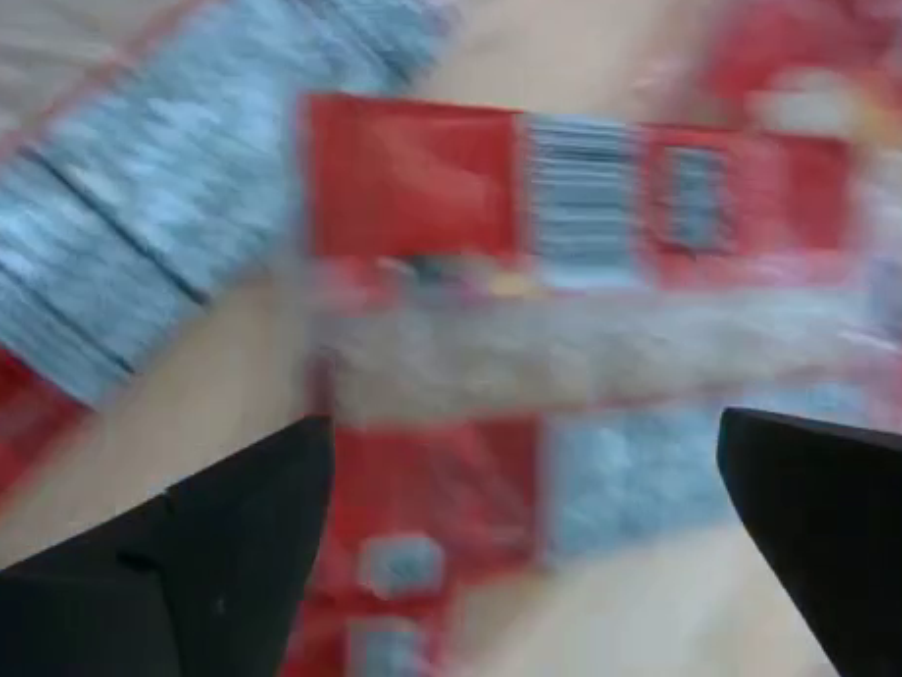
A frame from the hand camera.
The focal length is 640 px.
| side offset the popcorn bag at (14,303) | 3.4 in left |
